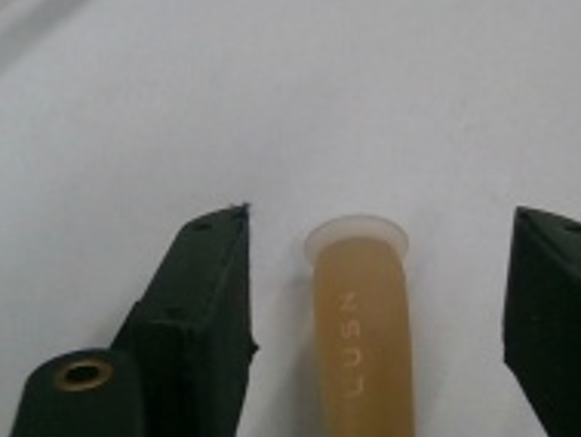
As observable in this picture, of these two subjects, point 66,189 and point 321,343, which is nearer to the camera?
point 321,343

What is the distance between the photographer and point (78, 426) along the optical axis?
61 millimetres

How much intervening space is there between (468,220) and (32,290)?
3.80 inches

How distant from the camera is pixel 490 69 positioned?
0.183 meters

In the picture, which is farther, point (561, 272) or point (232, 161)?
point (232, 161)

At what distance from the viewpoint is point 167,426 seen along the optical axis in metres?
0.073

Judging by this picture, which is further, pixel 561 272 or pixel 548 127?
pixel 548 127

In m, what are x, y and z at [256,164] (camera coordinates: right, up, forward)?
(-0.008, 0.013, 0.158)

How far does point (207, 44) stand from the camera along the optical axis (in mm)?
178

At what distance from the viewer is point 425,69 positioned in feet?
0.593

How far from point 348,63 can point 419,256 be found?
0.060 m

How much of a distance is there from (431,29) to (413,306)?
0.089 m

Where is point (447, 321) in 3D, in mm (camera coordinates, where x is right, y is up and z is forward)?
(33, -22, 140)

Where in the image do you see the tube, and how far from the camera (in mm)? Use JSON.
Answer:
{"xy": [367, 370], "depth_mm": 114}

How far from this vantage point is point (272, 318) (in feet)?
0.451

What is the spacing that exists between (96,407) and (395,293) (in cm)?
7.3

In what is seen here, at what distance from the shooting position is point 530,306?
0.293 ft

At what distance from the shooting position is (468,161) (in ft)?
0.539
